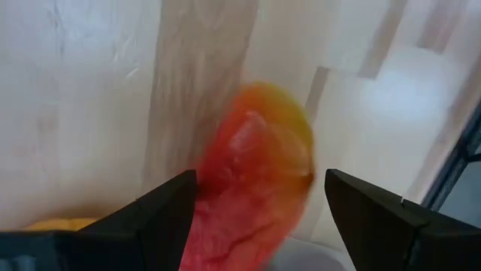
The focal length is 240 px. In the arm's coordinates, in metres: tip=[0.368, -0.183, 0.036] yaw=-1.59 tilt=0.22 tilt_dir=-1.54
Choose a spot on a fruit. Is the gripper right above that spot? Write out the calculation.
Fruit: at (258, 165)
Where the gripper would land: (260, 173)
Offset right in the picture ≈ -0.001 m
Offset up in the picture ≈ 0.004 m
Picture right, in the arm's axes = (cos(yaw), sin(yaw)) = (cos(-1.59), sin(-1.59)) = (-0.019, -1.000)
Picture up, in the arm's axes = (-sin(yaw), cos(yaw)) = (1.000, -0.019)
Move = offset right × picture right + offset up × picture up = -0.001 × (-0.019, -1.000) + 0.004 × (1.000, -0.019) = (0.004, 0.001) m
Target = tip + move = (0.368, -0.183) + (0.004, 0.001) = (0.372, -0.182) m
Length of the move = √(0.004² + 0.001²) = 0.004 m
Lined up (within 0.02 m)? 0.004 < 0.02, so yes
